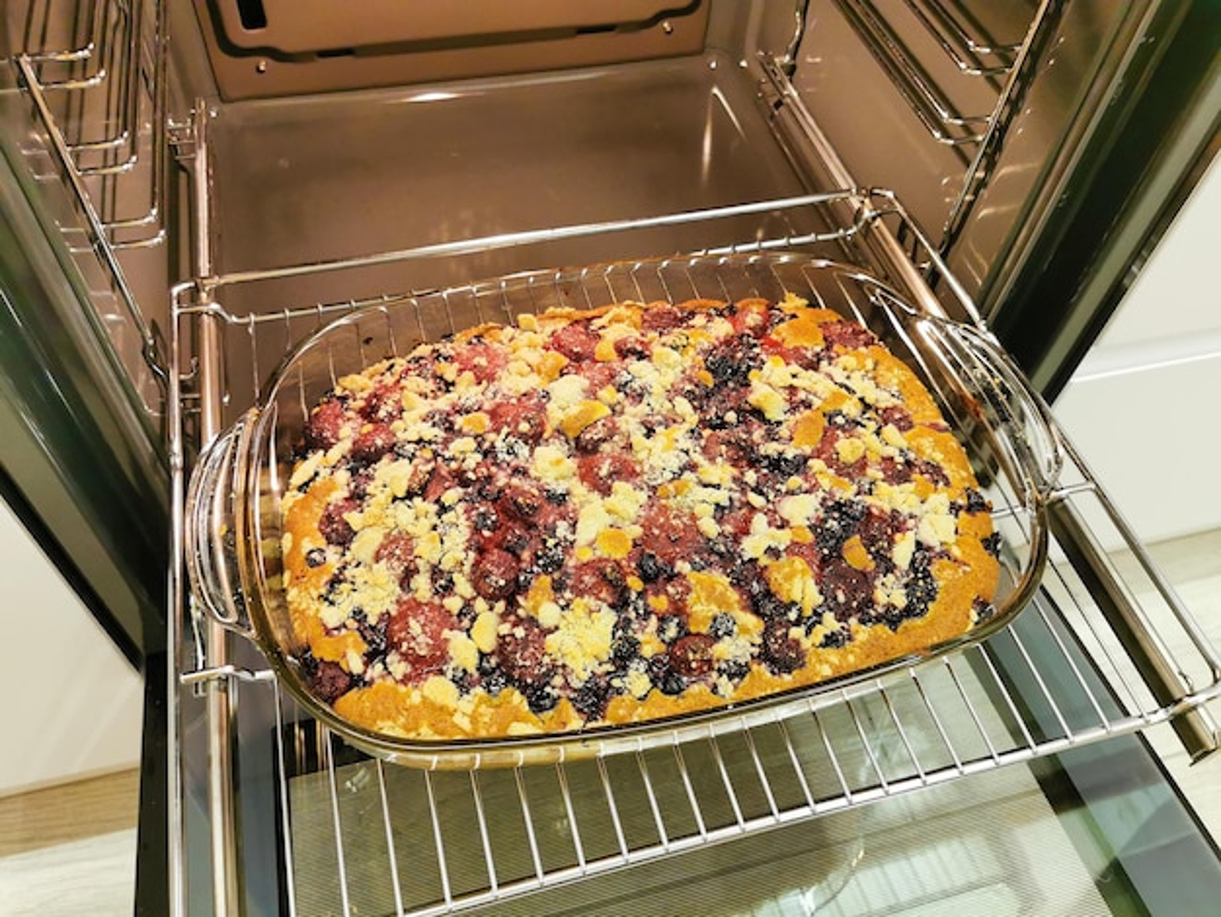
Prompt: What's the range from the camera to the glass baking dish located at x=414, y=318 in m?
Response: Depth: 0.808 m.

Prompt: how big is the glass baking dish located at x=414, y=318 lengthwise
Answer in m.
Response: Looks like 0.410 m.

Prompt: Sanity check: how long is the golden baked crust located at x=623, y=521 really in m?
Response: Somewhere around 0.308 m.

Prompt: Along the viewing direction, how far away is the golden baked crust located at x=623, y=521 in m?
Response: Its depth is about 0.706 m.

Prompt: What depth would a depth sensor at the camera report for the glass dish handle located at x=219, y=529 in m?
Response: 0.672 m from the camera.

